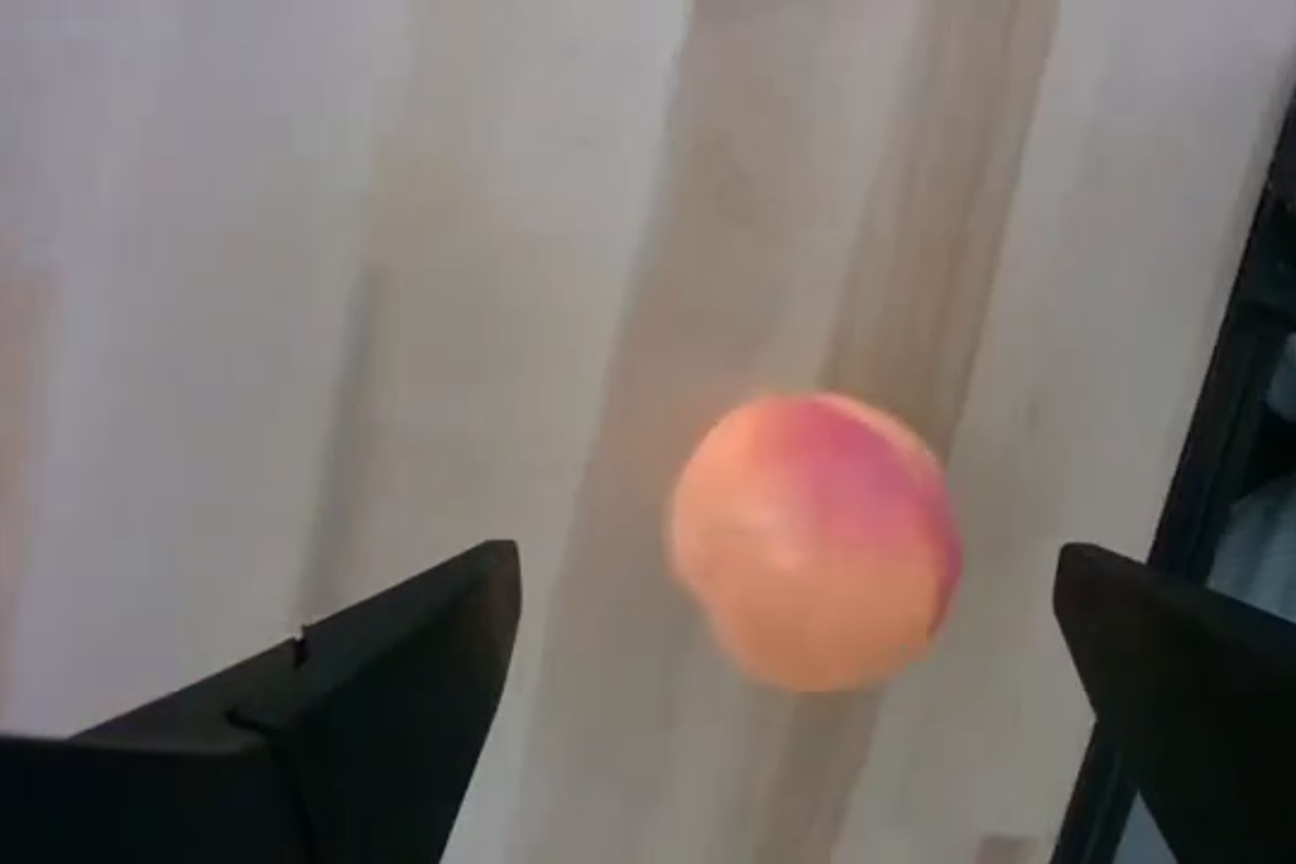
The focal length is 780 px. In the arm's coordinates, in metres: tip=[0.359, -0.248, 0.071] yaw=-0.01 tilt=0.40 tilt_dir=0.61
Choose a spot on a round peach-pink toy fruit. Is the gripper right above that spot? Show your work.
Round peach-pink toy fruit: at (814, 541)
Going straight down, the gripper lands at: (653, 483)
Gap right in the picture ~ 0.020 m
Gap up in the picture ~ -0.005 m
Picture right, in the arm's axes = (cos(yaw), sin(yaw)) = (cos(-0.01), sin(-0.01)) = (1.000, -0.010)
Picture up, in the arm's axes = (-sin(yaw), cos(yaw)) = (0.010, 1.000)
Move = gap right * picture right + gap up * picture up = 0.020 * (1.000, -0.010) + (-0.005) * (0.010, 1.000) = (0.020, -0.005) m
Goal = tip + move = (0.359, -0.248) + (0.020, -0.005) = (0.379, -0.253) m
Length of the move = sqrt(0.020**2 + (-0.005)**2) = 0.021 m
Lined up (within 0.02 m)? 0.021 >= 0.02, so no
